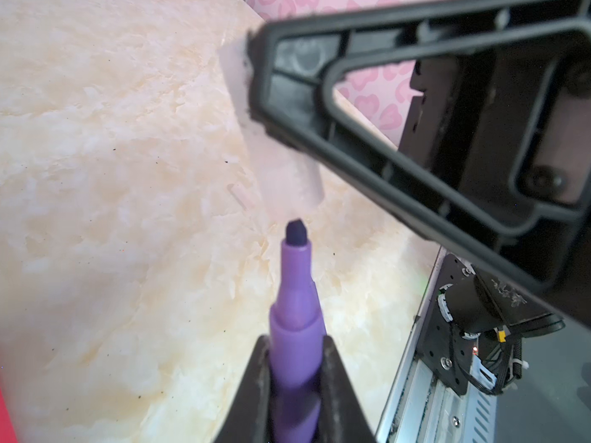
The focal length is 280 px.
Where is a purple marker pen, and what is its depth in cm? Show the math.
Pixel: (291, 351)
Endpoints: (270, 331), (325, 332)
Size in pixels = √((325 − 270)² + (332 − 331)²) = 55 px
Real size ≈ 1.4 cm
Depth = focal length × real size / size in pixels = 280 × 1.4 / 55 = 7.1 cm
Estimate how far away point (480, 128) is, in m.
0.074
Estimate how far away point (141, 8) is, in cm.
50.6
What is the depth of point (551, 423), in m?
0.379
